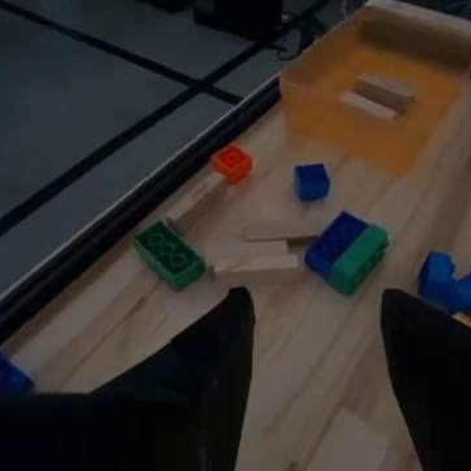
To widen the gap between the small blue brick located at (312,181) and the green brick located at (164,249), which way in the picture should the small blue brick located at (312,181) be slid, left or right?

right

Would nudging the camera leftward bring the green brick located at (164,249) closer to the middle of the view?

yes

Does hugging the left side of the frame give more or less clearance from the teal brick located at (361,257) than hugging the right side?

more

